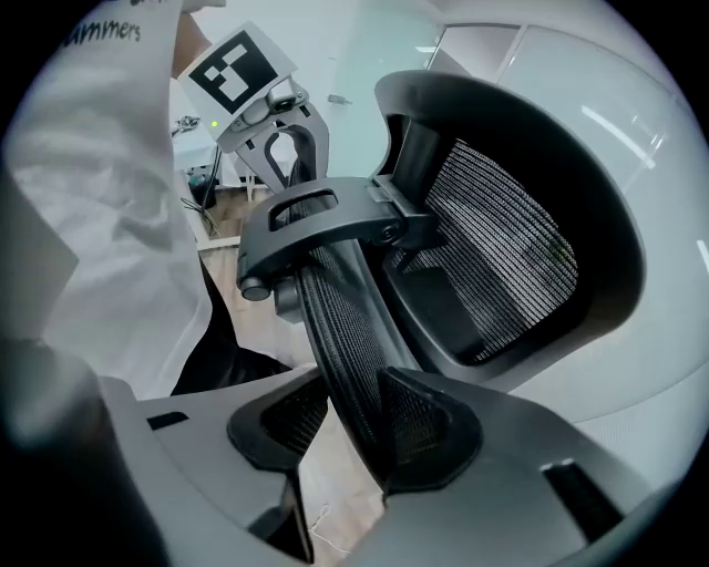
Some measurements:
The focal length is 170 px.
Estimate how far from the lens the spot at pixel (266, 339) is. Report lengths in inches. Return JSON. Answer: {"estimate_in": 30.4}
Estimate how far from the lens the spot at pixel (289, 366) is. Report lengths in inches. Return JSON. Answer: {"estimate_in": 29.3}
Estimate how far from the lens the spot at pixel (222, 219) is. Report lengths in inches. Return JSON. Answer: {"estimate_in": 42.2}
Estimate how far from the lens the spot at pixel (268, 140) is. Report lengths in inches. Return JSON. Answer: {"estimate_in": 5.3}
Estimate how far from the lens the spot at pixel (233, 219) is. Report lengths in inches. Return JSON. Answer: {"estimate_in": 43.6}
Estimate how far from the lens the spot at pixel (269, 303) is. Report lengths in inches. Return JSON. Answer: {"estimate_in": 34.5}
